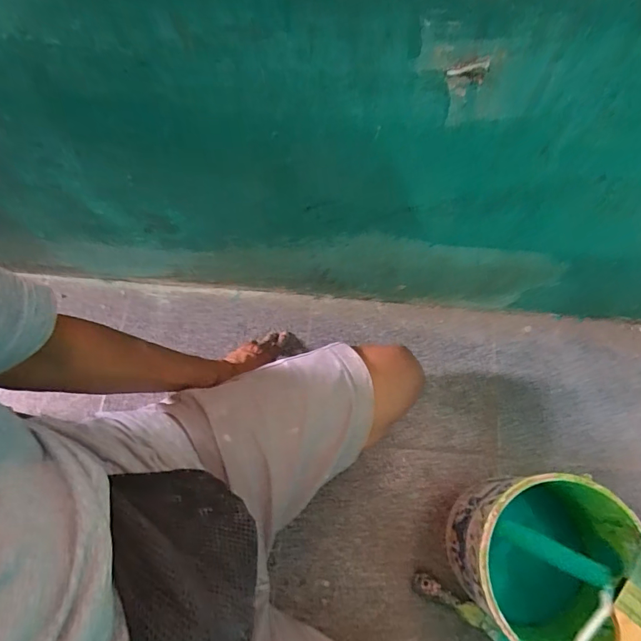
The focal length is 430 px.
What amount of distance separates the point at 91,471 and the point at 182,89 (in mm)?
315

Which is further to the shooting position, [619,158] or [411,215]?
[411,215]

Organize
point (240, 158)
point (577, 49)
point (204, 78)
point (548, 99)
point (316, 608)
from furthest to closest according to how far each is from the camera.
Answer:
point (316, 608) → point (240, 158) → point (204, 78) → point (548, 99) → point (577, 49)

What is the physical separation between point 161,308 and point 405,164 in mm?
500

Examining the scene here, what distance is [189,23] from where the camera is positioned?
32.5 cm

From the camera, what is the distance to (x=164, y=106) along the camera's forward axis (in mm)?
394

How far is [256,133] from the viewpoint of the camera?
1.350 feet

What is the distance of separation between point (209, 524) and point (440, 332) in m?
0.477

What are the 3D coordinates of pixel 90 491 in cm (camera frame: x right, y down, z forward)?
(-16.2, 12.2, 32.2)

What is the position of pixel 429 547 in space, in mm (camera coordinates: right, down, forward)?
(156, 322, 600)

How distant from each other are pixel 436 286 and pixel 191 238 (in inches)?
14.31

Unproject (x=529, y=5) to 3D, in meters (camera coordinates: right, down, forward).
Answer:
(0.132, -0.199, 0.263)

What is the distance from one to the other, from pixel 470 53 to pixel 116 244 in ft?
1.743

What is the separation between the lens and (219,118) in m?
0.401

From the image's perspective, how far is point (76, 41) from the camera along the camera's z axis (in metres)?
0.337

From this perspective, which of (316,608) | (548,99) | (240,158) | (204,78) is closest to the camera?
(548,99)

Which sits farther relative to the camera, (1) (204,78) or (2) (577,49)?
(1) (204,78)

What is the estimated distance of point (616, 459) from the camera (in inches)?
24.67

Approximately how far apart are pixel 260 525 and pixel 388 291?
397mm

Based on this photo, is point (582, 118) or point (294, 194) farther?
point (294, 194)

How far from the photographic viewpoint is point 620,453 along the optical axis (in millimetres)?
628

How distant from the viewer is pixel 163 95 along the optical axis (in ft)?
1.255

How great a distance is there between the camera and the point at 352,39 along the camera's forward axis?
31.9 centimetres
